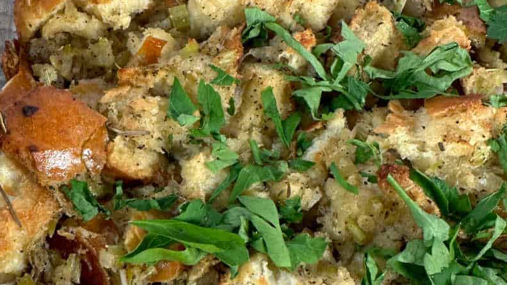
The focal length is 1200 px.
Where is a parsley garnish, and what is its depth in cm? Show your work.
Location: (191, 243)
Opposite edges: (124, 255), (247, 249)
Size in pixels = sqrt((247 - 124)^2 + (255 - 249)^2) = 123 px
Actual size ≈ 3.1 cm
Depth = focal length * actual size / size in pixels = 1200 * 3.1 / 123 = 30.2 cm
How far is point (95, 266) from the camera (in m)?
0.312
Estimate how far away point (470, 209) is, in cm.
30.9
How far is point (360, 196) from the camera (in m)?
0.310
